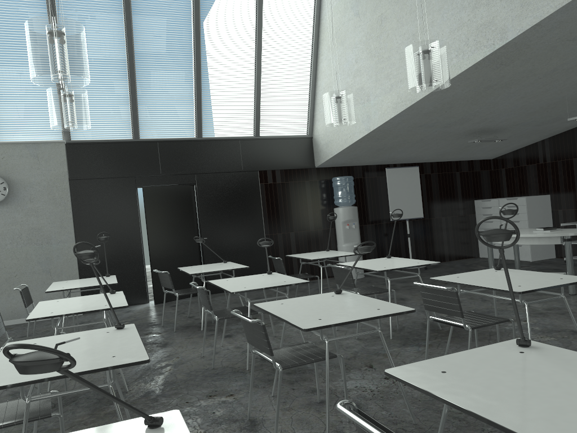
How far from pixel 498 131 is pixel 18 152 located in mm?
7282

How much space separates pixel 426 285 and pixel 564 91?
178 inches

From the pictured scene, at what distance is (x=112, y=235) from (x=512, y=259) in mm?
7105

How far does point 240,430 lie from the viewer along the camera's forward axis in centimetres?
300

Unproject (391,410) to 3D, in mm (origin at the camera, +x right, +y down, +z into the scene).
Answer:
(640, 1201, 3093)

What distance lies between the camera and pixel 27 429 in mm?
3263

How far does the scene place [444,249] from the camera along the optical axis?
9.86m

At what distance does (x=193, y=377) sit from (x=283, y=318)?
152 cm

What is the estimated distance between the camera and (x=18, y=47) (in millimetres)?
6856

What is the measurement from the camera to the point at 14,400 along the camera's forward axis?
2613mm

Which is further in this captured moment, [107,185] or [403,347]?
[107,185]

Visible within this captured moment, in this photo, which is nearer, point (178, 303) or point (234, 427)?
point (234, 427)

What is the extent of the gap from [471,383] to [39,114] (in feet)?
23.6

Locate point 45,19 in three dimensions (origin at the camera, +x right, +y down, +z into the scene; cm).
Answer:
(-153, -124, 316)

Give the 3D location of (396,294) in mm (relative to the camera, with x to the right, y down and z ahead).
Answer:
(1487, 1070, 6849)

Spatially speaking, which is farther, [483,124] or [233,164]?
[233,164]

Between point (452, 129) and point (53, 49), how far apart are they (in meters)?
5.93

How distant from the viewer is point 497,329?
13.5 ft

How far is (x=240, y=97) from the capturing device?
823 centimetres

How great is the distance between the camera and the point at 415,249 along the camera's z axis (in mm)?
9604

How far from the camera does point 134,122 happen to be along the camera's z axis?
7679 millimetres

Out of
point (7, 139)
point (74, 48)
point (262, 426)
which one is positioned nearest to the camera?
point (262, 426)

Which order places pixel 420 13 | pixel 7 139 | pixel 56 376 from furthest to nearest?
pixel 7 139 > pixel 420 13 > pixel 56 376
